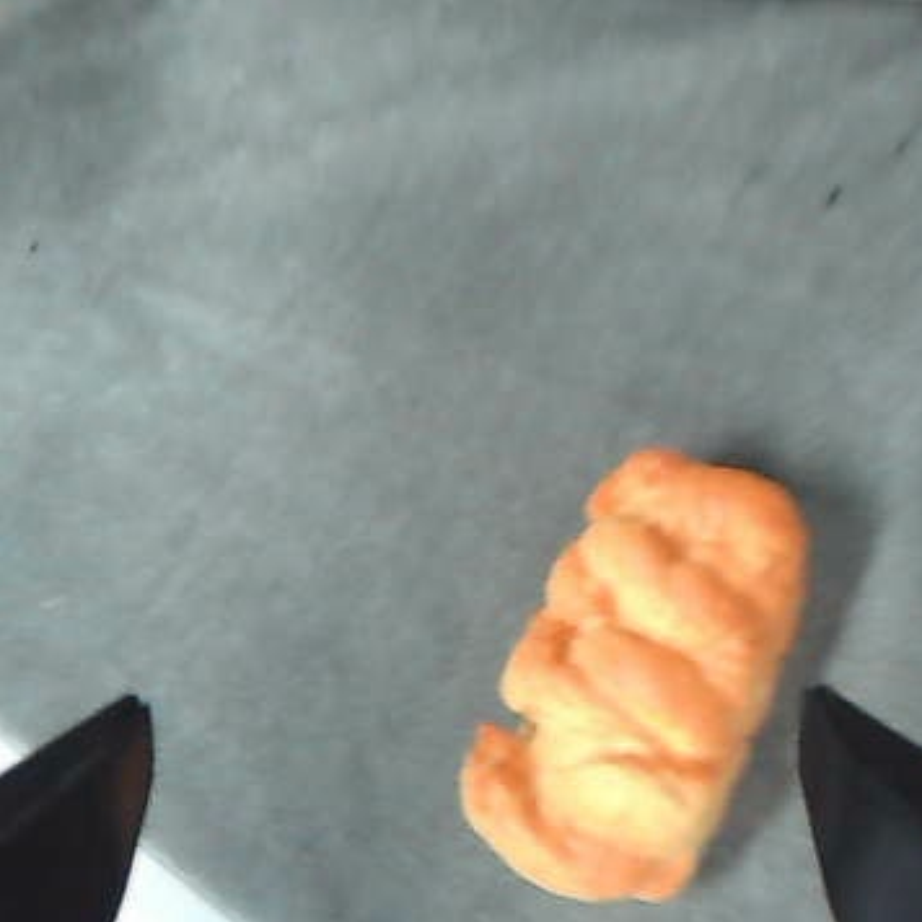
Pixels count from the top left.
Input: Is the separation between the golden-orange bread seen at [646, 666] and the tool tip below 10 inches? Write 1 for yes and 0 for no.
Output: 1
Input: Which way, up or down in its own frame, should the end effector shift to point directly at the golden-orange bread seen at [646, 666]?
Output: down
